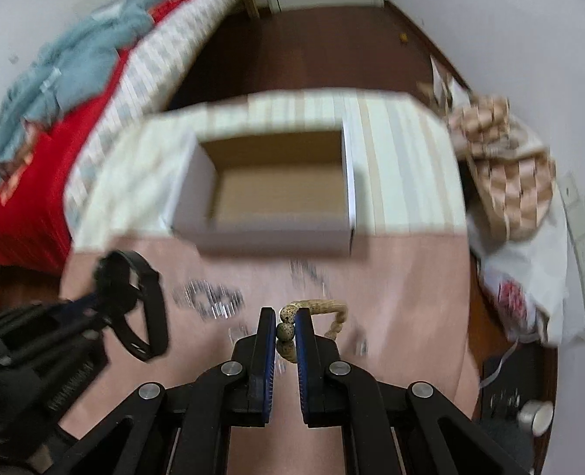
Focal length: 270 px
- So which is further, the point at (177, 133) or the point at (178, 313)?
- the point at (177, 133)
- hey which is further back, the point at (454, 308) or the point at (290, 326)
- the point at (454, 308)
- What depth does the camera see the point at (110, 243) at?
- 314 millimeters
- Which one is more in the foreground, the point at (410, 245) or the point at (506, 288)?
- the point at (410, 245)
- Give the 3D distance separating the point at (290, 326) and the point at (506, 288).
- 646 millimeters
